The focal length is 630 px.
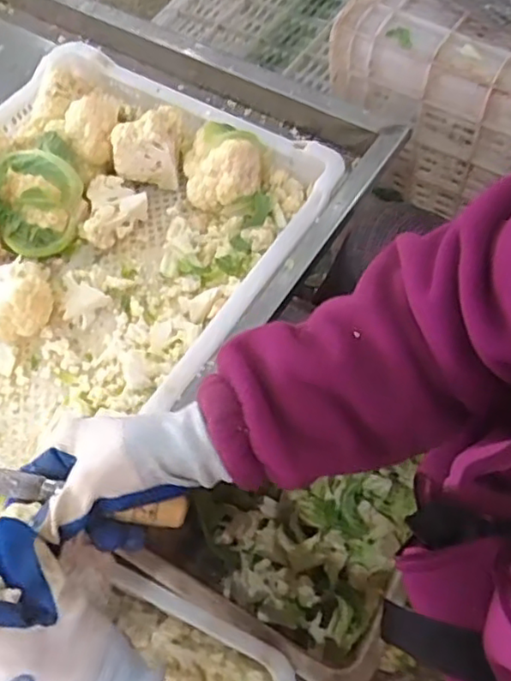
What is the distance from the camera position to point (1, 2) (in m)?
0.92

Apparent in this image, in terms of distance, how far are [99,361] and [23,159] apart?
0.765ft

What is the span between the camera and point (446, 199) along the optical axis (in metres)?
0.80

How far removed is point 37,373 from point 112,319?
88 mm

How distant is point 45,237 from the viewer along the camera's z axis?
25.81 inches

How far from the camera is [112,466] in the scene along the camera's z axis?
1.289ft

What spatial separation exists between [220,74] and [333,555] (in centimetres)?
61.2

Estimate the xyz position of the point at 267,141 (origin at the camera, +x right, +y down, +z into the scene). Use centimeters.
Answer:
(1.3, -21.9, 68.1)

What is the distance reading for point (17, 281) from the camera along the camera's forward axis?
24.26 inches

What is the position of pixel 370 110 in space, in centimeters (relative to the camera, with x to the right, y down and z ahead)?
(13.2, -26.4, 70.0)

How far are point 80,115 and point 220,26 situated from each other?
1.352 feet

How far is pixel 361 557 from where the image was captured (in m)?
0.79

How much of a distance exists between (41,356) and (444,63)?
513 millimetres

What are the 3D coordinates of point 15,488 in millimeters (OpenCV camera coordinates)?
(-151, 93, 420)

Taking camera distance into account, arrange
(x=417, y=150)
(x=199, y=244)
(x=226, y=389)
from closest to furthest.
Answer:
(x=226, y=389) < (x=199, y=244) < (x=417, y=150)

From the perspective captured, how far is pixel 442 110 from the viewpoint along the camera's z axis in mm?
674

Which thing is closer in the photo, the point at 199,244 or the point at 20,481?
the point at 20,481

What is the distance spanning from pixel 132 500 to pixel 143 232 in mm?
372

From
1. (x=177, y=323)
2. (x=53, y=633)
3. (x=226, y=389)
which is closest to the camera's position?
(x=53, y=633)

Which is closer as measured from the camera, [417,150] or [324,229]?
[324,229]

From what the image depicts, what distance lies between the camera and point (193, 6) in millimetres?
970

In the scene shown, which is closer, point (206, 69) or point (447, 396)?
point (447, 396)

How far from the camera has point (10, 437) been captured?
609 millimetres
